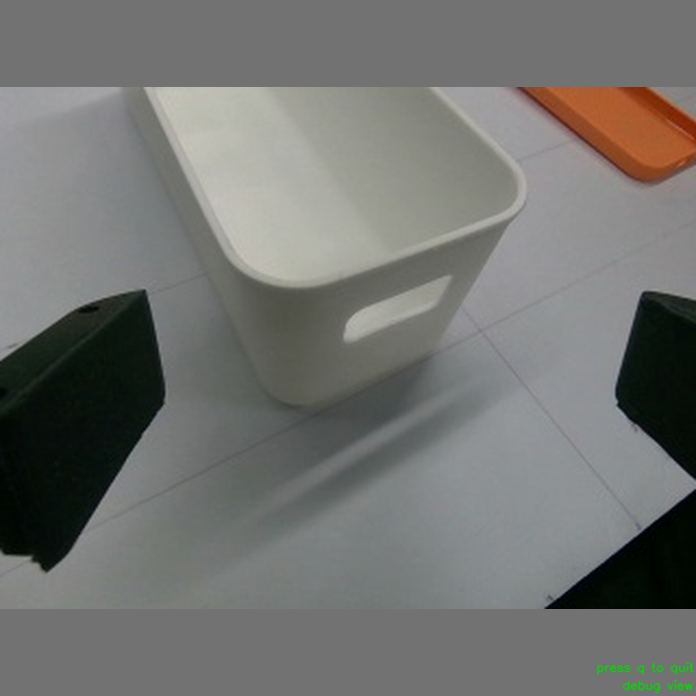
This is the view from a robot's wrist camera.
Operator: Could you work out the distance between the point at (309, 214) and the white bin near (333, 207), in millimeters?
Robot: 14
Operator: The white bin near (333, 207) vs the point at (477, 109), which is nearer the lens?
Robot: white bin near (333, 207)
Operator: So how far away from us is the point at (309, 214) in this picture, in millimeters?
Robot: 258
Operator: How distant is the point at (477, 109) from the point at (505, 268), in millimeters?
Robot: 143
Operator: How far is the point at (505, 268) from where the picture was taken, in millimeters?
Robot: 251
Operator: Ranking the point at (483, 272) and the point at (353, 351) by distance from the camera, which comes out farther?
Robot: point at (483, 272)
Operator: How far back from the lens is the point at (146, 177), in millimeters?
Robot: 267
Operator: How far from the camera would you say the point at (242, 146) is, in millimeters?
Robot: 283
